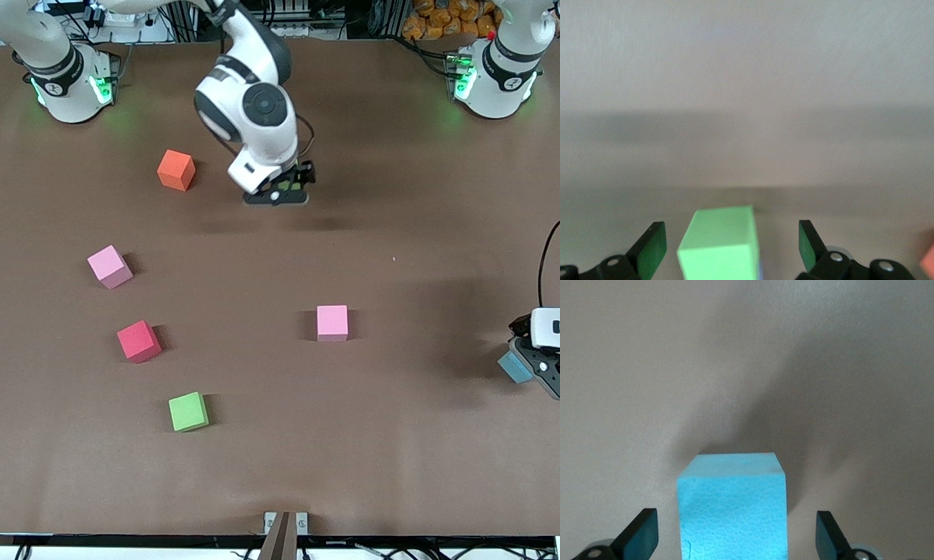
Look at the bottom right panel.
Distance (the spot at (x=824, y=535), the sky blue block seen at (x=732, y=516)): 46 mm
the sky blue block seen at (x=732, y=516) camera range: 129 mm
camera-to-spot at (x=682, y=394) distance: 195 mm
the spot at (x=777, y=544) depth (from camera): 129 mm
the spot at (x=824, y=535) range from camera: 131 mm
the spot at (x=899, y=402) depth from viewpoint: 194 mm
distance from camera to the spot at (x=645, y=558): 135 mm
